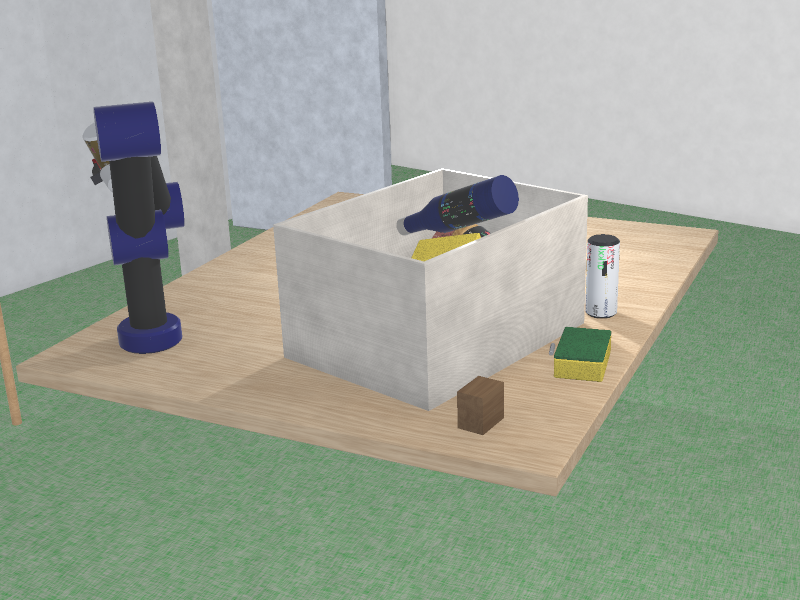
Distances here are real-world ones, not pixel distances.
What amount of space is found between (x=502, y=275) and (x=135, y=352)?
0.609 meters

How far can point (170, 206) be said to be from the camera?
5.996ft

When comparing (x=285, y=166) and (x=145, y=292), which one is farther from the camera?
(x=285, y=166)

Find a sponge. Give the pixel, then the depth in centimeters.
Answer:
(582, 354), 159.3 centimeters

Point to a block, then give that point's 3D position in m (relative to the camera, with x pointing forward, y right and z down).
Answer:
[480, 405], at (1.439, 0.107, 0.140)

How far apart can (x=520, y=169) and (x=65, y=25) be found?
2257mm

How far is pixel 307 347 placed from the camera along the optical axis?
1.665 metres

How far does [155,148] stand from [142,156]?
1.14 inches

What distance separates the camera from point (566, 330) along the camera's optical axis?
1.678 meters

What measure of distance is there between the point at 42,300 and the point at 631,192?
8.601 feet

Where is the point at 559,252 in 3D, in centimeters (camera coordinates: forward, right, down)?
(169.2, 24.9, -7.4)

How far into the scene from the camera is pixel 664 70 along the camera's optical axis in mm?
4694

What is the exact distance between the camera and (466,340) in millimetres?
1555

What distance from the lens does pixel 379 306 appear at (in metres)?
1.528

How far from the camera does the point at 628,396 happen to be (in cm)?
320.4

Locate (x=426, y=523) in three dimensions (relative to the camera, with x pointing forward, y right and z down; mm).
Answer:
(2616, 64, 540)

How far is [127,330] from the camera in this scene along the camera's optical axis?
1747mm

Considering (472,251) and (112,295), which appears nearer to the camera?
(472,251)

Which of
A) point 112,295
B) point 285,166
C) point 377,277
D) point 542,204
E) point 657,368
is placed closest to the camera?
point 377,277
